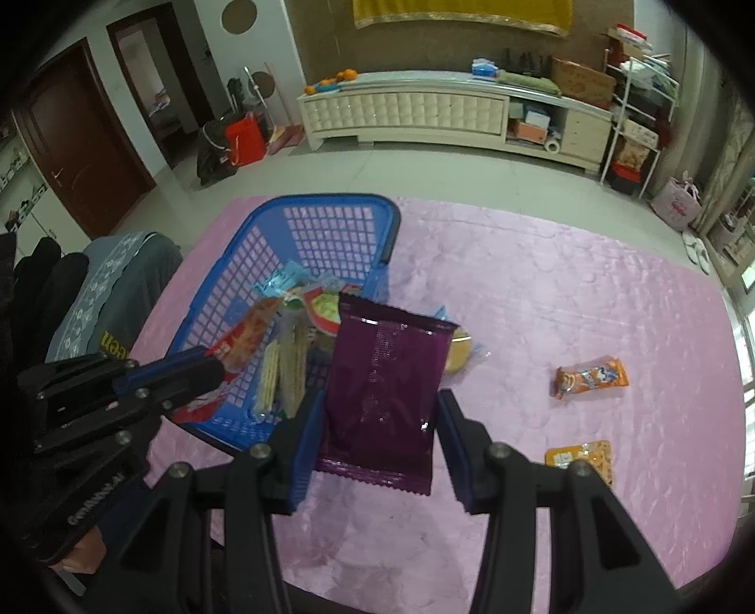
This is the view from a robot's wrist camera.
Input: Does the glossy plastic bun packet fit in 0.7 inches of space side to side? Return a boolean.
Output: false
